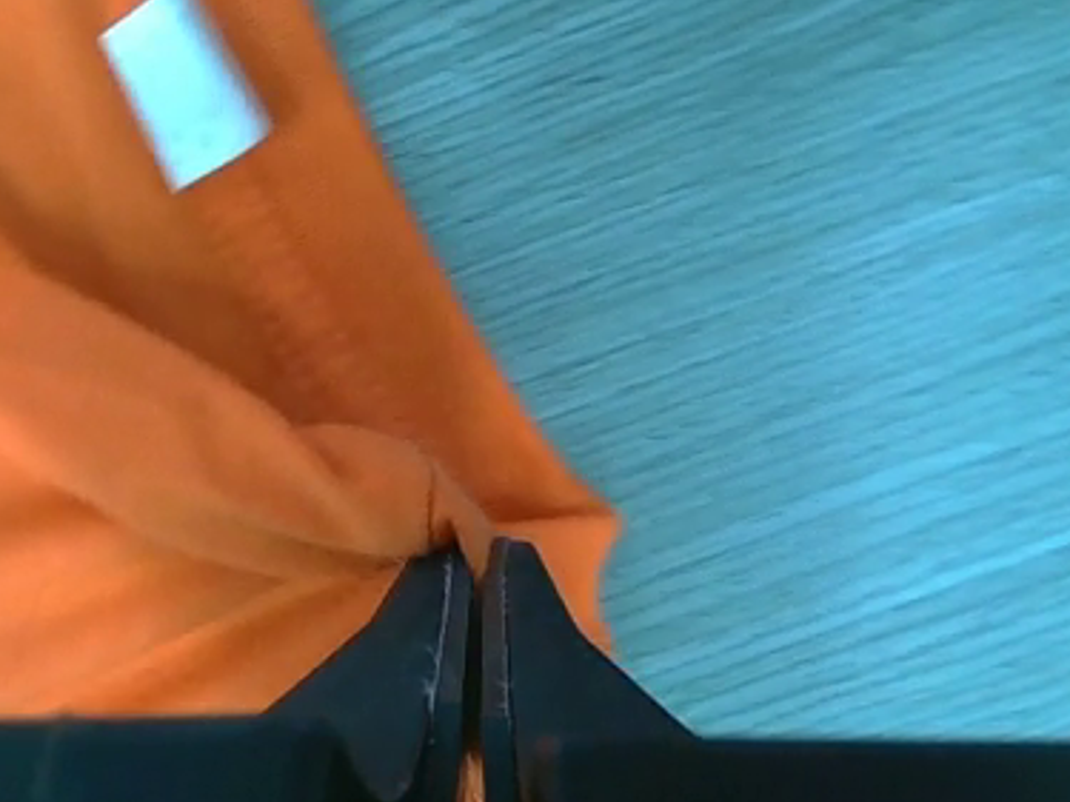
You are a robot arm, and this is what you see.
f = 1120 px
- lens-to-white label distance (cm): 17
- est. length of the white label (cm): 3
